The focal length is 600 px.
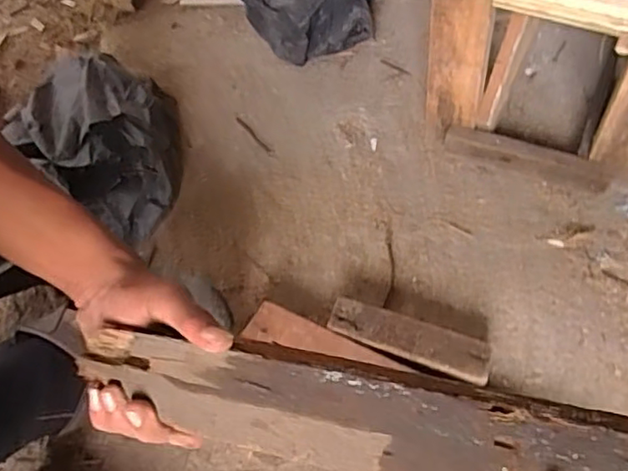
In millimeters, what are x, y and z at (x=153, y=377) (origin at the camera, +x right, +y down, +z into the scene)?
(-96, 85, 379)

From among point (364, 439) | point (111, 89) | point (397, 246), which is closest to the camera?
point (364, 439)

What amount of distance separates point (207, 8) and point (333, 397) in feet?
2.091

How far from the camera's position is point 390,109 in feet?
2.233

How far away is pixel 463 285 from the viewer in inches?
21.77

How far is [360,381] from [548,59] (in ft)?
1.758

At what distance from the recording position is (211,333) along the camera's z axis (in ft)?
1.160

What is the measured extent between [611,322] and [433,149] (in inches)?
9.81

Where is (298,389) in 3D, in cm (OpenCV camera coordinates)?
(-0.7, 8.6, 34.7)

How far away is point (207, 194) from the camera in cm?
64.2

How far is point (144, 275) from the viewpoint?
409 millimetres

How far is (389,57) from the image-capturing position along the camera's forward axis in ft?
2.405

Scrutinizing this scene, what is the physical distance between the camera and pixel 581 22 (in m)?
0.457

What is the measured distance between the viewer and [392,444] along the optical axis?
332 mm

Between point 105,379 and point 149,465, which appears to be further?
point 149,465

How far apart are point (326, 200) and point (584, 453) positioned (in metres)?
0.376

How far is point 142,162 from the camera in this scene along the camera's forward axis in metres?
0.641

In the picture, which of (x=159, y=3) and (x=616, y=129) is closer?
(x=616, y=129)

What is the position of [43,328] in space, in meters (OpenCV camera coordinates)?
(-0.221, 0.075, 0.524)

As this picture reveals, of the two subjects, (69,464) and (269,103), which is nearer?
(69,464)

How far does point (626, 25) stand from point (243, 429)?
15.97 inches

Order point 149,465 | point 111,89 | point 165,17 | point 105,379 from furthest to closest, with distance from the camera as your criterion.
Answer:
point 165,17, point 111,89, point 149,465, point 105,379

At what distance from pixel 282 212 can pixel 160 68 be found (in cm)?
27.7
